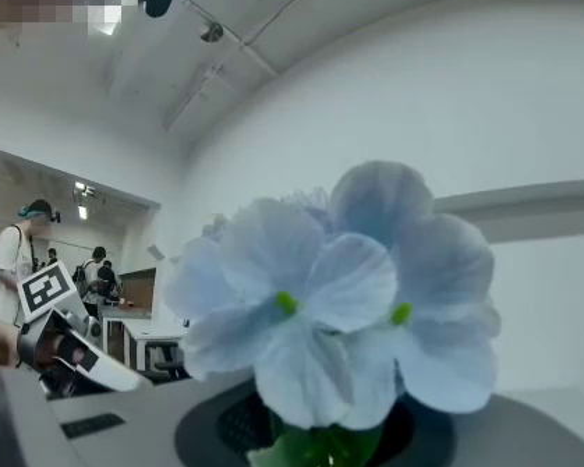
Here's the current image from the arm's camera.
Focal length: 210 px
### Quick one: depth of pixel (166, 167) in metres? Digits only.
2.45

### Could you check if pixel (269, 106) is closer to the camera than 1 m? (yes/no)
no

### From the camera, how far is pixel (216, 140) in metres? Digits only.
2.15

### Estimate the camera's range to pixel (163, 246). [metres] Digits only.
2.29

